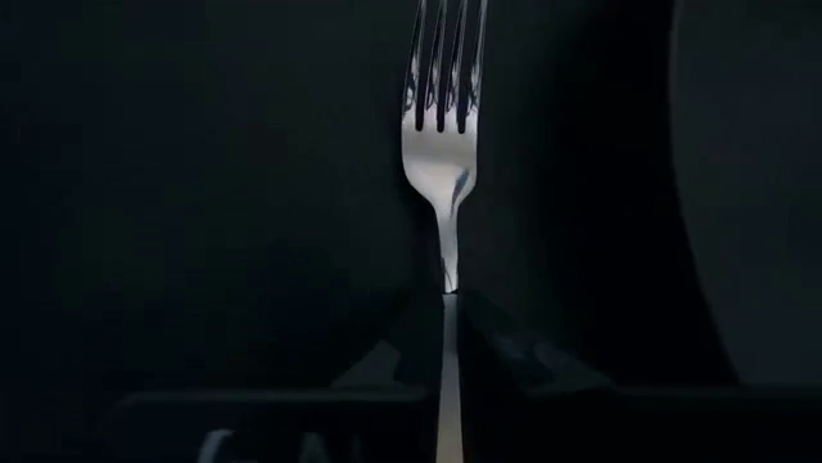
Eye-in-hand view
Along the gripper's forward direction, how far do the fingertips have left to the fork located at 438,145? Around 0.8 in forward.
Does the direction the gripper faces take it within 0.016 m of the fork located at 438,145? no
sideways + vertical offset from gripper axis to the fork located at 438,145 Move the gripper 0.1 in left and 1.5 in up.
